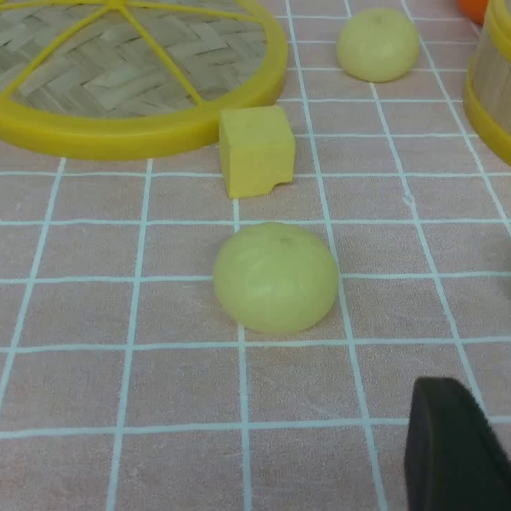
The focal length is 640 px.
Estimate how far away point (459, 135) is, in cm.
39.8
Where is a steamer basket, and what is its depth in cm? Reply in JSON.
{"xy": [94, 79], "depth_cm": 37.5}
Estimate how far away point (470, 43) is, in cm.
48.1
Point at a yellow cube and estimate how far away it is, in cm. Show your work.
Position in the image: (255, 128)
Opposite edges: (254, 107), (261, 195)
Apparent size = √((261 - 254)² + (195 - 107)²) = 88 px
Actual size ≈ 4.7 cm
Depth = focal length × actual size / apparent size = 640 × 4.7 / 88 = 34.2 cm
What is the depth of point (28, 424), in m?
0.24
